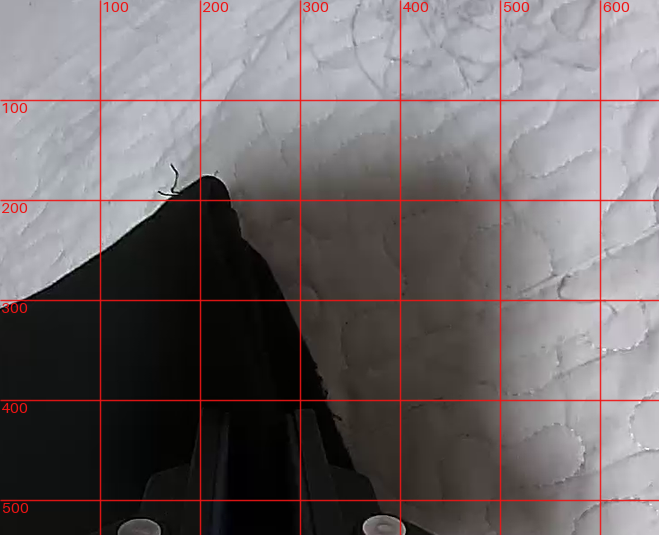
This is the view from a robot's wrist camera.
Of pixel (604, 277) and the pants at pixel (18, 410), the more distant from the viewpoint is the pants at pixel (18, 410).
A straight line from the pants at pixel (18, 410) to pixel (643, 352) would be 20.3 centimetres long.
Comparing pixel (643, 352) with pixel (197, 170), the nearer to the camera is pixel (643, 352).
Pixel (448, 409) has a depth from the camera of 13.2 centimetres.
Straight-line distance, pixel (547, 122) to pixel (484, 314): 5.4 centimetres.
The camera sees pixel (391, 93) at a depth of 15.8 centimetres.
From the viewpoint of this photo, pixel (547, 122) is 13.8 centimetres away.
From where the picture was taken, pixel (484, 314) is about 13.4 centimetres away.
